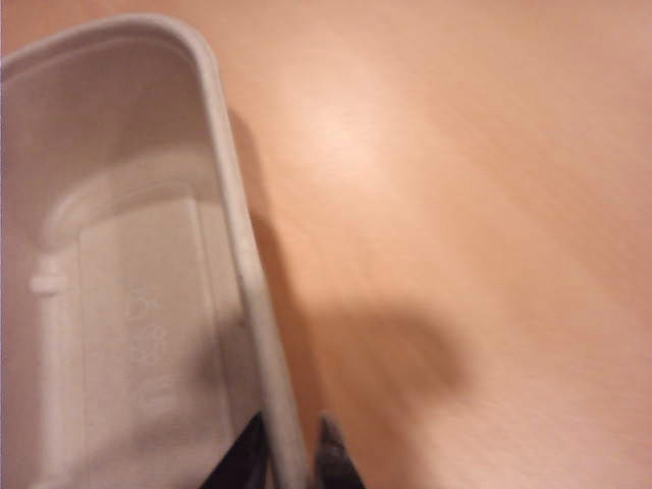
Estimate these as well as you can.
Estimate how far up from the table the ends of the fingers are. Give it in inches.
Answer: 2.0
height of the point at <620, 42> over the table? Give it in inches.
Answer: 0.0
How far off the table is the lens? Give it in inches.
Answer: 5.9
